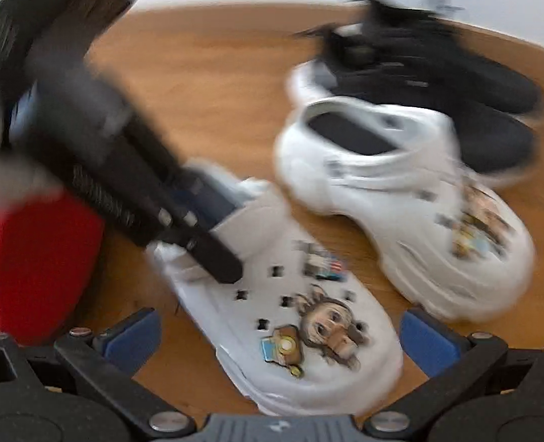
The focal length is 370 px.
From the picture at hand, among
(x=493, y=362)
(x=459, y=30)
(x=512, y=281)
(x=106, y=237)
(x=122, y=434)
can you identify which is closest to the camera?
(x=122, y=434)

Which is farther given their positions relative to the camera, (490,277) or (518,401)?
(490,277)

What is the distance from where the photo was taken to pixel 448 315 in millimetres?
240

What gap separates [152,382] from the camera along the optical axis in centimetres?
22.5

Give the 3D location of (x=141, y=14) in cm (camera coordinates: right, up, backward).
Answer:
(-24.5, 39.3, -60.2)

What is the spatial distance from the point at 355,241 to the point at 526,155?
0.680ft

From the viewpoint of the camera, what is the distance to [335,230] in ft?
1.001

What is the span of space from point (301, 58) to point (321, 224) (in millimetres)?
307

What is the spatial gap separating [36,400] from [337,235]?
0.872ft

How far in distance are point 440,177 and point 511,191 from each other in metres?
0.159

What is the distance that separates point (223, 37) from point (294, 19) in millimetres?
133

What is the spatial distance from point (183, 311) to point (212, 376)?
0.056m

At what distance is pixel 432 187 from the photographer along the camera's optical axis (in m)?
0.230

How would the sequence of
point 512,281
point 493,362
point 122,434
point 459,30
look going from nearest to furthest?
point 122,434 → point 493,362 → point 512,281 → point 459,30

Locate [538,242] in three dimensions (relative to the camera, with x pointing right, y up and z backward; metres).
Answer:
(0.245, -0.015, -0.283)

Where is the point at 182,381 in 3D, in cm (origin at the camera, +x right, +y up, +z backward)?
(-5.9, -10.4, -22.4)

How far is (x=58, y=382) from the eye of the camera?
0.262ft

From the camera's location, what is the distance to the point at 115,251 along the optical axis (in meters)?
0.301

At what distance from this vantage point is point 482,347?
8.2 cm

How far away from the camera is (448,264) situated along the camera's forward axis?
0.224m

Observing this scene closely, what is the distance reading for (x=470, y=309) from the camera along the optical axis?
0.232m

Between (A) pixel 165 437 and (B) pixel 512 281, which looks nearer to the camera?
(A) pixel 165 437
